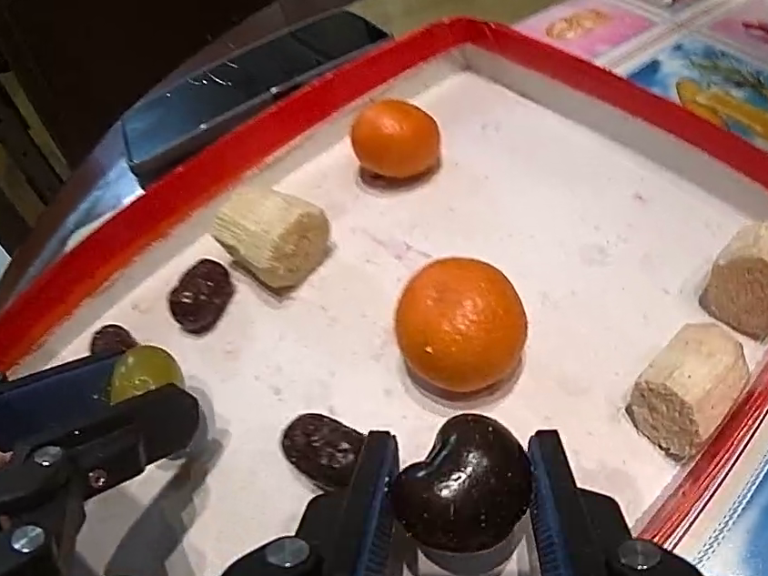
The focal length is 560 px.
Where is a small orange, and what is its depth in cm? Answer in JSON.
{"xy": [457, 318], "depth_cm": 14.1}
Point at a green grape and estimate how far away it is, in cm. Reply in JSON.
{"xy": [144, 368], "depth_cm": 13.7}
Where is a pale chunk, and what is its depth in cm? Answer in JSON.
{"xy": [684, 392], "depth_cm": 12.9}
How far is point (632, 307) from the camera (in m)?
0.17
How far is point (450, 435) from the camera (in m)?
0.11
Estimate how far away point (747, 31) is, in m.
0.30
